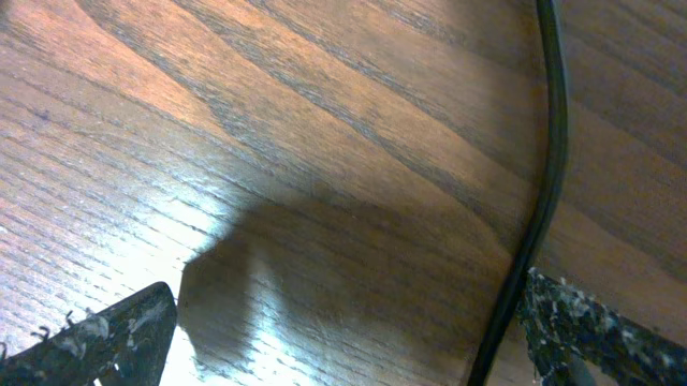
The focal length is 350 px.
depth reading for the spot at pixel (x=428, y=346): 97 millimeters
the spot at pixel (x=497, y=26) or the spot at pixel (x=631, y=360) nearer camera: the spot at pixel (x=631, y=360)
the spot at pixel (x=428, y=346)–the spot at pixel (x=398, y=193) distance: 44 millimeters
